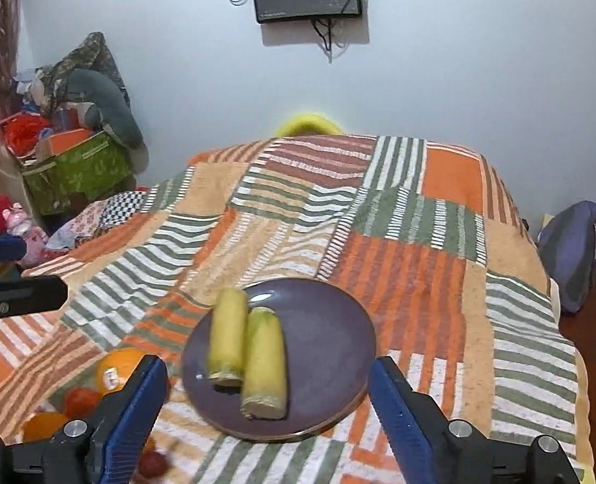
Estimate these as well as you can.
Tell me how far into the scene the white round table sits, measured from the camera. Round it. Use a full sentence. The camera can't see the white round table from here.
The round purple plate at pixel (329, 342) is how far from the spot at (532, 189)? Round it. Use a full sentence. In the real scene, the spot at (532, 189) and the round purple plate at pixel (329, 342) are separated by 136 cm, point to point.
